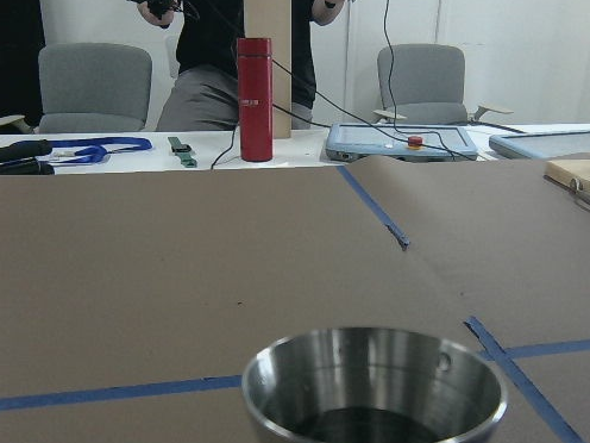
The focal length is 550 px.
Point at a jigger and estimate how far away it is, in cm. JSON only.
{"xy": [376, 420], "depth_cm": 15.5}
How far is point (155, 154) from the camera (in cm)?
111.8
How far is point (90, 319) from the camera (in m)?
0.35
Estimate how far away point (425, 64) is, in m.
2.39
